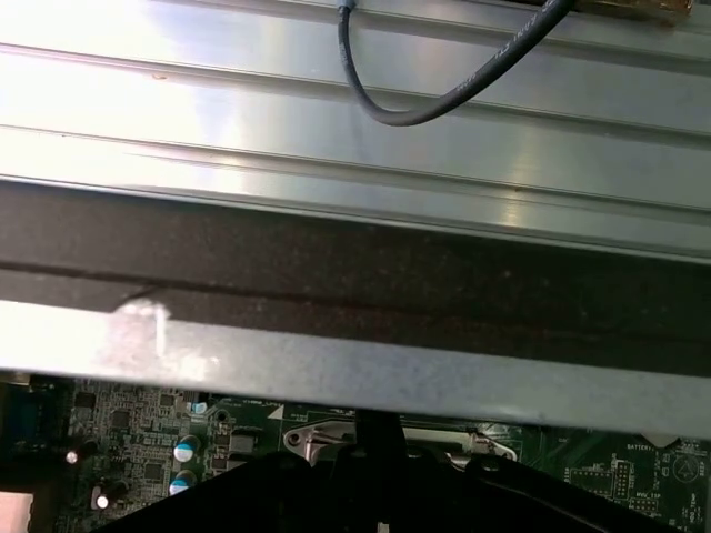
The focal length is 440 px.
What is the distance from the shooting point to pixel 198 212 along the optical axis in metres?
0.044

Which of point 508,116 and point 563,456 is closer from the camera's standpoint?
point 563,456

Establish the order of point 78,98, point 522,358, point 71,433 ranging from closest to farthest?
point 522,358 < point 71,433 < point 78,98

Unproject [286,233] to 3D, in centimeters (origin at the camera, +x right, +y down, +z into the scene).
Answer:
(-0.7, -0.4, 4.4)

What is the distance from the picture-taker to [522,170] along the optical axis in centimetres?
22.5

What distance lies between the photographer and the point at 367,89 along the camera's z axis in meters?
0.219

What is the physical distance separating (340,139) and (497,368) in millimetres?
194

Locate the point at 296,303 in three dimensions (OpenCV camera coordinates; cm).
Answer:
(-0.6, 0.3, 4.5)

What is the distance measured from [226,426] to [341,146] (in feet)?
0.472

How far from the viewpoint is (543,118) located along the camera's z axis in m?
0.225

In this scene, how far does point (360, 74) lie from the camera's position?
219mm

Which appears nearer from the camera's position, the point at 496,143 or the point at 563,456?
the point at 563,456

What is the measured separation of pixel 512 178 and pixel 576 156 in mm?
35

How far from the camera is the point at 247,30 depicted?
21.2 centimetres

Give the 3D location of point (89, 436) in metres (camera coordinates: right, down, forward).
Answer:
(-0.115, 0.071, 0.189)

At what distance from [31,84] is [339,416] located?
8.54 inches

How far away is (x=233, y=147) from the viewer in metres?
0.220

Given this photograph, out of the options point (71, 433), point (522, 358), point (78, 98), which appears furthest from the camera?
point (78, 98)

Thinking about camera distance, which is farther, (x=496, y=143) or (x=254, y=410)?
(x=496, y=143)

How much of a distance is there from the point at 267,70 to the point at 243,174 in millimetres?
52

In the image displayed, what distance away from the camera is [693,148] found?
23.0cm

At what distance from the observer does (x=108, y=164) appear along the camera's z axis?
8.51 inches
